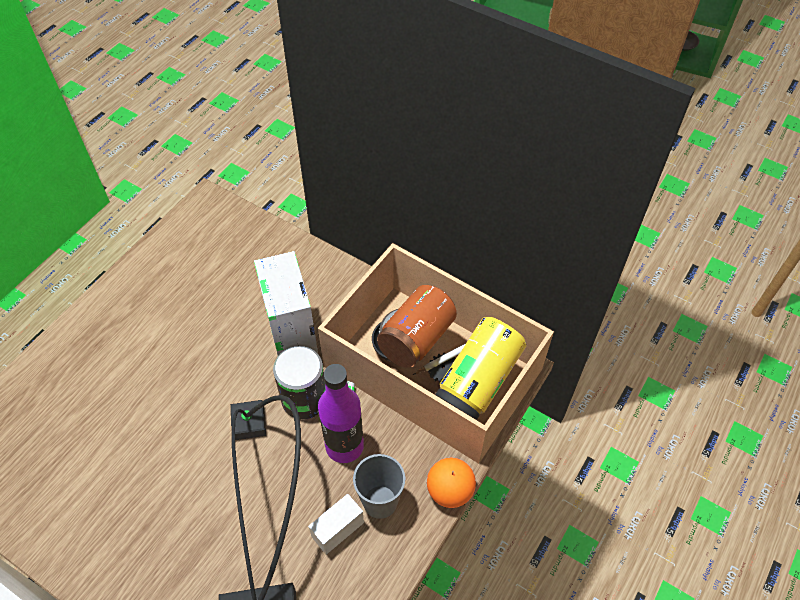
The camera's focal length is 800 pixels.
How far is it from the jar seen at <481, 367> over to the pen seen at <440, 360>? (in metres) Format: JSON
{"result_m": 0.11}

What distance separates the jar seen at <481, 367> from the camera? (in metres) Format: JSON
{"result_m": 1.16}

Can you estimate how wide the box seen at <286, 302> actually is? (in metres) Format: JSON
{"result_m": 0.06}

Determine the physical width of the jar seen at <481, 367>. (in metres) Format: JSON
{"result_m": 0.07}

How far away from the viewer does the block seen at <336, 524> sit? (in metres) Format: JSON
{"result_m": 1.13}

How far does the camera sit from the pen seen at <440, 360>? (in metres) Format: JSON
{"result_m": 1.25}

